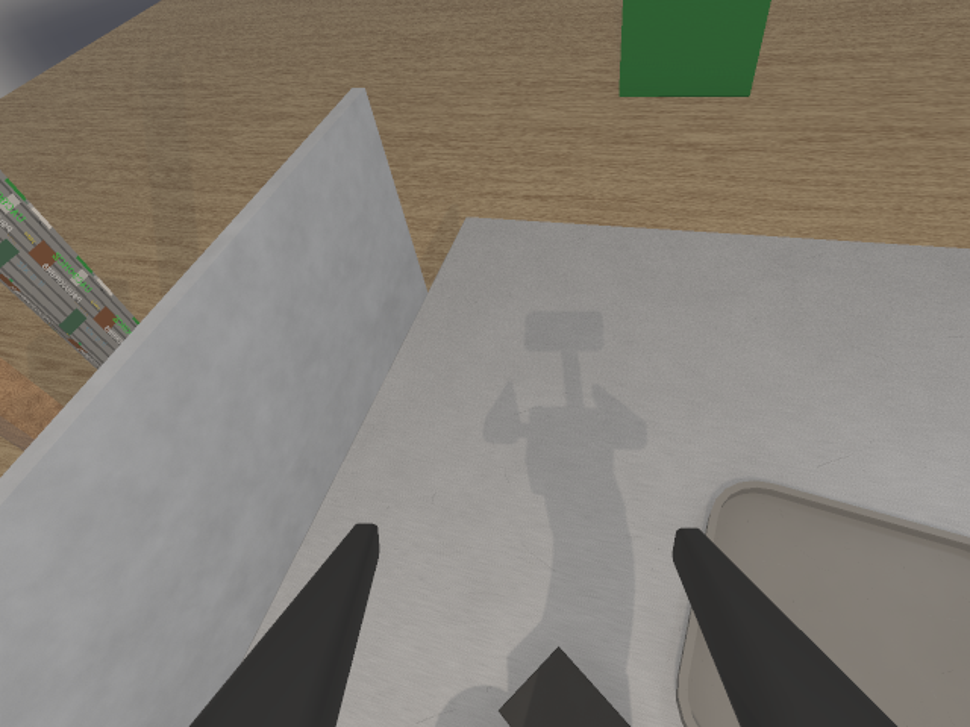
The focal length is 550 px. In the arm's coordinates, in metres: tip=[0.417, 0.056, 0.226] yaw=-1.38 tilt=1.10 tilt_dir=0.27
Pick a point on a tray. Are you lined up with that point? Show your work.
Tray: at (846, 602)
Where the gripper would land if lowered vertically: (565, 713)
Gap right in the image ≈ 0.224 m
Gap up in the image ≈ 0.081 m
Image right, in the arm's axes = (cos(yaw), sin(yaw)) = (cos(-1.38), sin(-1.38)) = (0.190, -0.982)
Image up, in the arm's axes = (-sin(yaw), cos(yaw)) = (0.982, 0.190)
Move = gap right × image right + gap up × image up = 0.224 × (0.190, -0.982) + 0.081 × (0.982, 0.190) = (0.122, -0.205) m
Goal = tip + move = (0.417, 0.056) + (0.122, -0.205) = (0.539, -0.149) m
Distance to move = √(0.122² + (-0.205)²) = 0.239 m
Lined up (within 0.02 m)? 0.239 ≥ 0.02, so no
